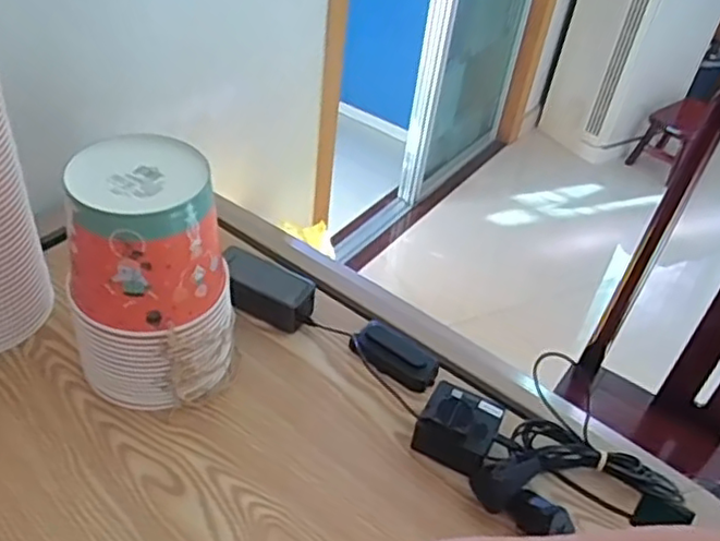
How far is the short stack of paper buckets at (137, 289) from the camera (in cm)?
70.9
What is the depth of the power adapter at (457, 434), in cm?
73.7
